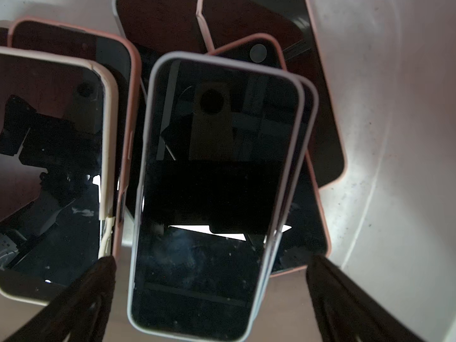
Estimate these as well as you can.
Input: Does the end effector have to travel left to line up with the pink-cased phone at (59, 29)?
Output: Yes
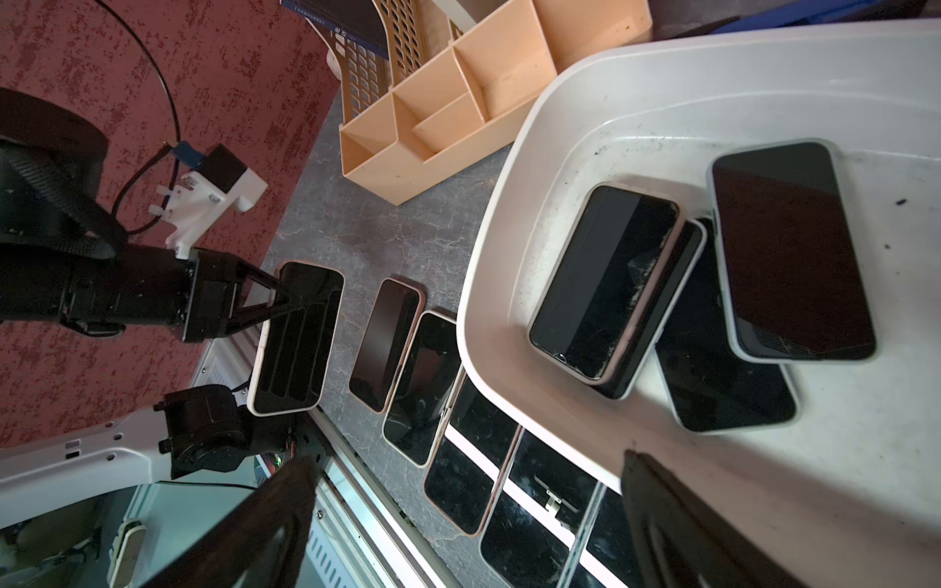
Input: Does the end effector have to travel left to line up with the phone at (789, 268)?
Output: No
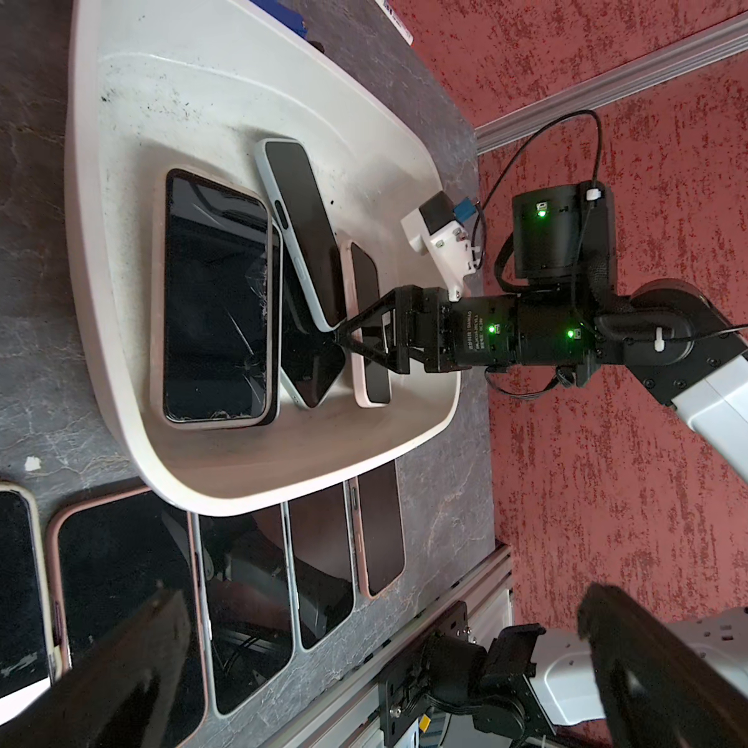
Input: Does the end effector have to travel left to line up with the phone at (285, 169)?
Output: Yes
